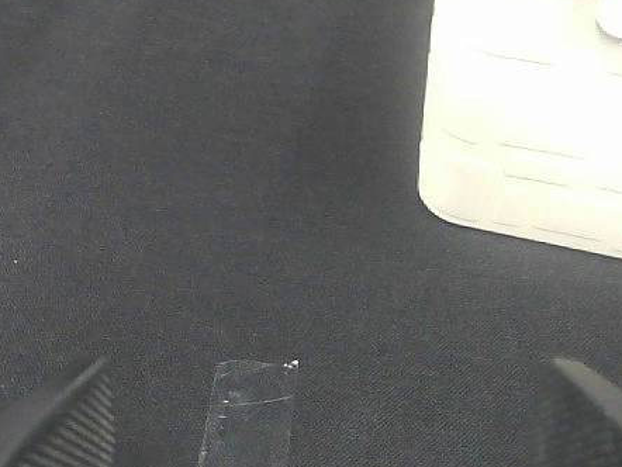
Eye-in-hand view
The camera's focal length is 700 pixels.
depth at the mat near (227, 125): 50.3cm
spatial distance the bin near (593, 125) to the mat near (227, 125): 25.2cm
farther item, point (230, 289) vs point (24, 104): point (24, 104)
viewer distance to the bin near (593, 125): 35.5cm
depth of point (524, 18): 31.8cm
